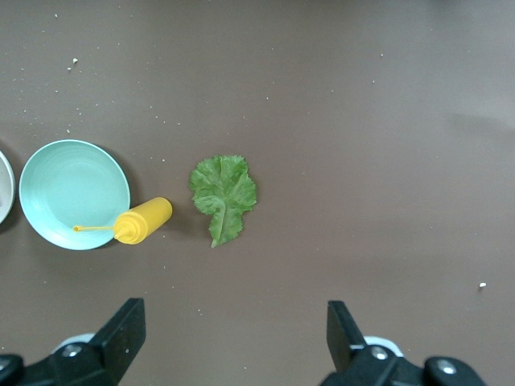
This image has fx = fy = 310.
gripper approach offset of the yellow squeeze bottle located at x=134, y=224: 26.5 cm.
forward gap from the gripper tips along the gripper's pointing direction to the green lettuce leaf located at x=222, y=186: 40.0 cm.
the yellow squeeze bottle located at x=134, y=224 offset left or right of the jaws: Left by 15.9 cm.
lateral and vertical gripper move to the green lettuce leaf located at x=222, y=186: Left by 5.2 cm / up by 2.7 cm.
